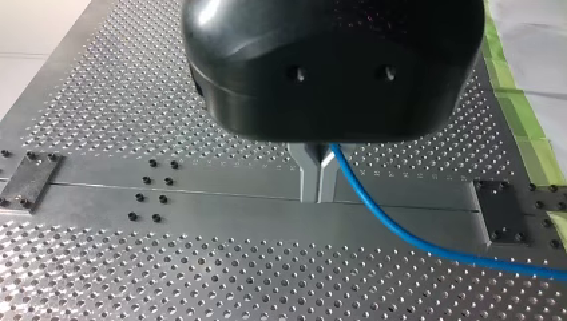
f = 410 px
From the lens, point (281, 183) is about 22.0 in away.
Measured from the camera, point (447, 194) is 21.8 in away.
As far as I can tell, point (6, 225) is 19.9 in from the camera.
Measured from the camera, the farther of point (281, 298) and point (179, 91) is point (179, 91).
The distance from the camera to point (24, 161) is 22.3 in.
Point (253, 207) has a depth from the camera of 20.9 in.
